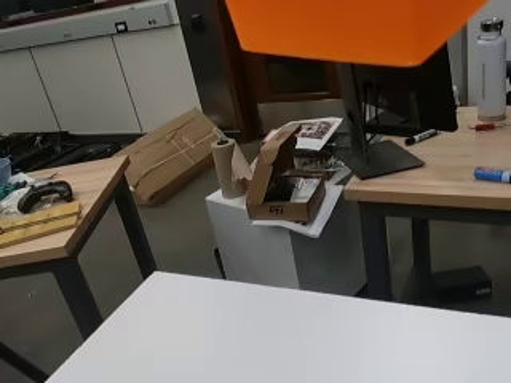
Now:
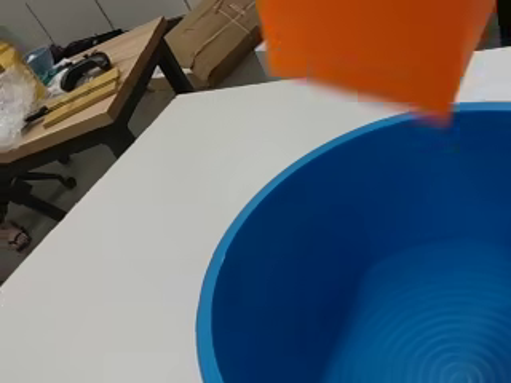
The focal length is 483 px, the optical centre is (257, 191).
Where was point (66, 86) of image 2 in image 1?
[23, 208]
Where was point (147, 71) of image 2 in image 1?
[105, 206]
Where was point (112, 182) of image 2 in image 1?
[90, 354]
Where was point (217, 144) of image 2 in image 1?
[191, 337]
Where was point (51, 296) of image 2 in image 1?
out of view
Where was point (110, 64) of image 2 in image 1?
[72, 195]
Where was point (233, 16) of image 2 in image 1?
[183, 148]
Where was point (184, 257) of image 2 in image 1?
out of view
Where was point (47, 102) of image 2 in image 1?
[0, 220]
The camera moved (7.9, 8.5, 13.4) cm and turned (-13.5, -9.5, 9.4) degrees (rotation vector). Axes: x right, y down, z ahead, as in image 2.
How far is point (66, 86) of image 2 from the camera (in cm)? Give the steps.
Match in image 1: (23, 208)
Lens distortion: small
With the camera's turn undone = (23, 208) rotated by (13.5, 9.5, -9.4) degrees = (110, 126)
Parallax in x = 110 - 66 = 44 px
Pixels from centre = 110 - 257 = -147 px
Depth = (focal length · move right - pixels from centre · move ahead) / parallax = (483 · 7.9 - (-147) · 13.4) / 44 = (3815.7 - (-1969.8)) / 44 = 5785.5 / 44 = 131.5 cm
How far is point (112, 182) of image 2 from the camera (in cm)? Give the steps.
Match in image 1: (90, 354)
Lens distortion: small
With the camera's turn undone = (90, 354) rotated by (13.5, 9.5, -9.4) degrees = (199, 247)
Parallax in x = 199 - 112 = 87 px
Pixels from centre = 199 - 257 = -58 px
Depth = (focal length · move right - pixels from centre · move ahead) / parallax = (483 · 7.9 - (-58) · 13.4) / 87 = (3815.7 - (-777.2)) / 87 = 4592.9 / 87 = 52.8 cm
